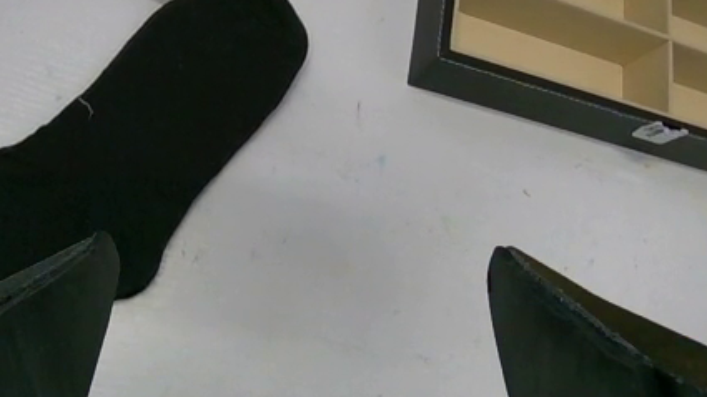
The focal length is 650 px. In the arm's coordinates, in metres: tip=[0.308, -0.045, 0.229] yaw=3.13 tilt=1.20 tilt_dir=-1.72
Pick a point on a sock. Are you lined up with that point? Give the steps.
Sock: pixel (123, 160)
Where the gripper would land if it went straight down: (185, 324)
Offset right in the picture ≈ -0.040 m
Offset up in the picture ≈ 0.086 m
Picture right, in the arm's axes = (cos(yaw), sin(yaw)) = (cos(3.13), sin(3.13)) = (-1.000, 0.012)
Picture up, in the arm's axes = (-sin(yaw), cos(yaw)) = (-0.012, -1.000)
Move = offset right × picture right + offset up × picture up = -0.040 × (-1.000, 0.012) + 0.086 × (-0.012, -1.000) = (0.039, -0.086) m
Target = tip + move = (0.308, -0.045) + (0.039, -0.086) = (0.347, -0.131) m
Distance to move = √(0.039² + (-0.086)²) = 0.094 m
Lined up (within 0.02 m)? 0.094 ≥ 0.02, so no
